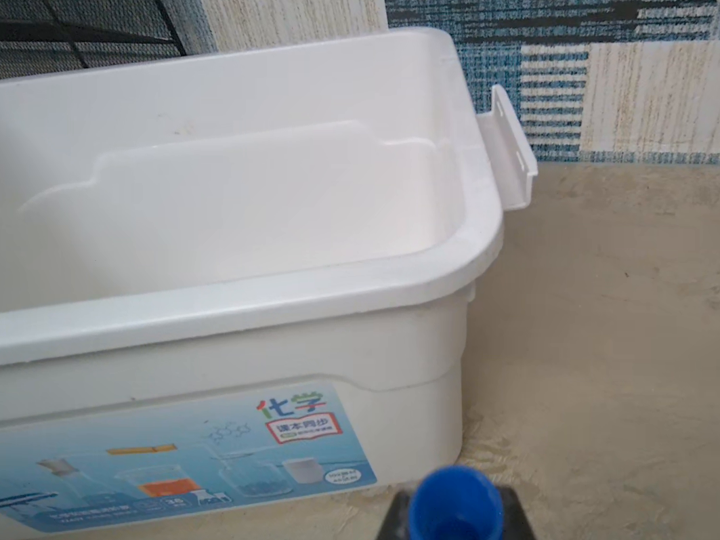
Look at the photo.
depth to the spot at pixel (527, 389) (centimetres) ... 28.8
the white bin seen at (164, 311) camera distance (centimetres) ... 14.8
the spot at pixel (435, 58) distance to camera (centimetres) ... 26.5
depth gap the spot at pixel (392, 341) vs the spot at pixel (316, 304) (centimetres) ... 2.8
distance camera to the spot at pixel (139, 506) (centimetres) ... 26.4
nearest to cam (the spot at pixel (347, 177)|the spot at pixel (362, 29)) ... spot at pixel (347, 177)
the white bin seen at (164, 311) / the spot at pixel (316, 304) distance (centimetres) ... 4.4
spatial distance the spot at pixel (139, 506) to the spot at pixel (435, 58) (centimetres) ... 27.6
